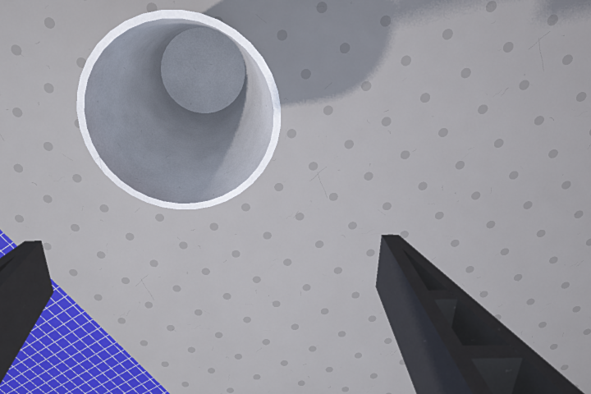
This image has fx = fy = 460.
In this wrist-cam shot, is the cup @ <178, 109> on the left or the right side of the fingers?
Left
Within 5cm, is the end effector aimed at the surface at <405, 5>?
No
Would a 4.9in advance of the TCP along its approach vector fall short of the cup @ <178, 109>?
Yes
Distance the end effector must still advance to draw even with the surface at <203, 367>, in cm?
Approx. 21cm
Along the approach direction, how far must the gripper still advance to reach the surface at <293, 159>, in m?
Approx. 0.21m
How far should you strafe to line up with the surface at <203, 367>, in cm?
3cm to the left
